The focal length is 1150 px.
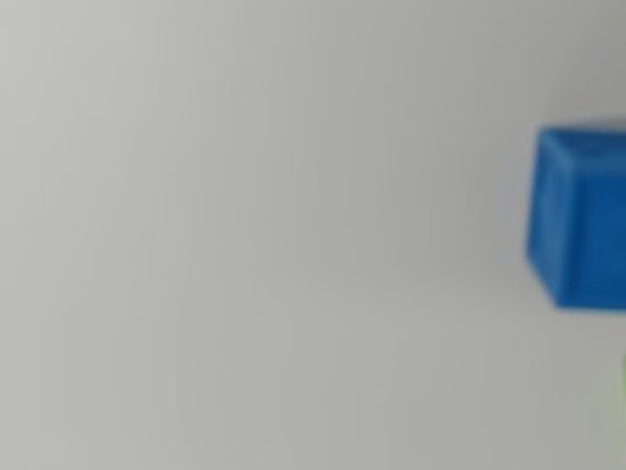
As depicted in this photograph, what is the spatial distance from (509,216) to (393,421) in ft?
0.33

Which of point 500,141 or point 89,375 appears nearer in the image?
point 500,141

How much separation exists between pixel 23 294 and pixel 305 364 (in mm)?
118

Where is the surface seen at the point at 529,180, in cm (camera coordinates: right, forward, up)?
(8.5, 45.0, 2.1)

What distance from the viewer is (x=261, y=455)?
48.7 cm

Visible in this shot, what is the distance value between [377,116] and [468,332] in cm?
9.7

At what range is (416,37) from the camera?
433 mm

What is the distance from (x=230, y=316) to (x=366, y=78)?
0.368ft

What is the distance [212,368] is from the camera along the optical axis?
0.47 m

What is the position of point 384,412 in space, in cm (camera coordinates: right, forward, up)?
(3.0, 48.1, -7.3)

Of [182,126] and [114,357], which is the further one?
[114,357]

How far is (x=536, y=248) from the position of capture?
0.44 meters

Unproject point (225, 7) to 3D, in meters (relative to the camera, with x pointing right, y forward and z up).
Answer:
(-0.033, 0.429, 0.086)

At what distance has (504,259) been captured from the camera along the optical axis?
0.46 meters

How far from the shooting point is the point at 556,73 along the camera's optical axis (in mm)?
437

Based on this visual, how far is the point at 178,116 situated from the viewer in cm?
44.3

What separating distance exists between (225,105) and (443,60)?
85 mm

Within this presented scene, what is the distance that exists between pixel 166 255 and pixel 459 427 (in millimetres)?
141

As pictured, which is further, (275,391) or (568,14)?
(275,391)

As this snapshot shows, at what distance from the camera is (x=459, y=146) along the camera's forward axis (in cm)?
44.6

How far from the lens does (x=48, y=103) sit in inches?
17.37
